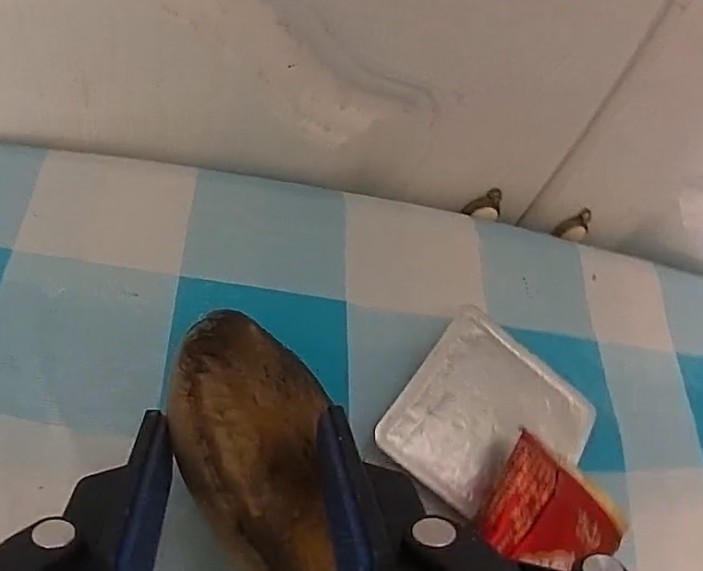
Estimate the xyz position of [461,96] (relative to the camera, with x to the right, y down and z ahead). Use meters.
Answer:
(0.041, -0.067, 0.194)

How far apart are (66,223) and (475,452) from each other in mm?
151

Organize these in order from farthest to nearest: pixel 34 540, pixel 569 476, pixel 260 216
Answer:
pixel 260 216, pixel 569 476, pixel 34 540

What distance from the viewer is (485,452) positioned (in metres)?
0.17

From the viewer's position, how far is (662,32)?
6.72 inches

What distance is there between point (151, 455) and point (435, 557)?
2.14 inches

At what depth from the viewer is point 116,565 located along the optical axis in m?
0.07

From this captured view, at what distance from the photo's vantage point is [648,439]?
0.656 ft

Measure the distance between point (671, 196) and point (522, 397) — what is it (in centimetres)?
14.4

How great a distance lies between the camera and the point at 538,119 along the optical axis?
20.5cm

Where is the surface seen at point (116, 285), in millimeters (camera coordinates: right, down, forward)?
(-71, 0, 162)

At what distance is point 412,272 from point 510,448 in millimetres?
71

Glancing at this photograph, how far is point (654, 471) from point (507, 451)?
0.07 meters

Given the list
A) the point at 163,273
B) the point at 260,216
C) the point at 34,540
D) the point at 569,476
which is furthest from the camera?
the point at 260,216

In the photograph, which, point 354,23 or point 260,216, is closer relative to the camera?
point 354,23

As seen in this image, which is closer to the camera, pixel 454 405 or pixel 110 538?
pixel 110 538

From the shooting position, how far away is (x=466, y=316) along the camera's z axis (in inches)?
7.78

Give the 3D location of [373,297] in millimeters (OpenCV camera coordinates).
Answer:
(8, 4, 192)

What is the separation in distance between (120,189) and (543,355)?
0.542 ft

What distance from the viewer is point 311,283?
0.19m

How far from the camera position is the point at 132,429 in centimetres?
14.0

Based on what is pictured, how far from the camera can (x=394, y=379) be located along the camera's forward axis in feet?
0.58
